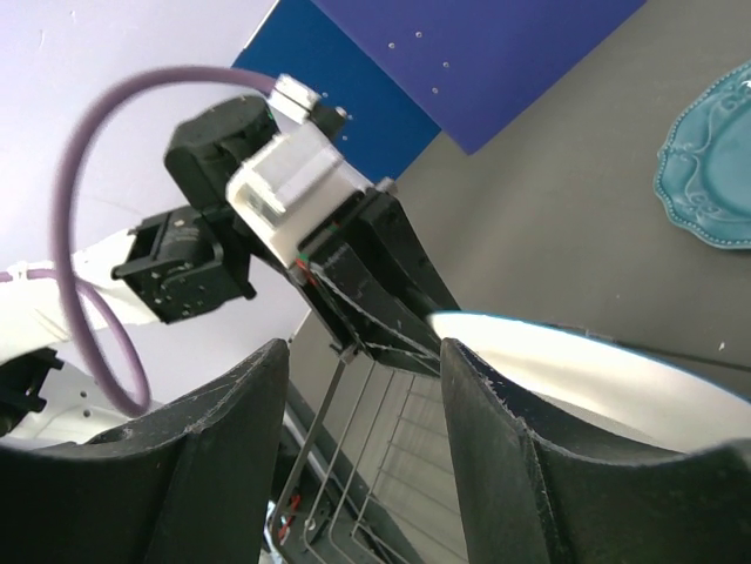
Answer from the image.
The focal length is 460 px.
Is the white plate at (624, 393) leftwards compared to the claw?
No.

After going 0.5 m forward, am I still short of the teal plate at (702, 179)?
No.

How far should the end effector advance along its axis to be level with the white plate at (624, 393)?
Approximately 0.009 m.

Is the tool tip left of the teal plate at (702, 179)?
Yes.

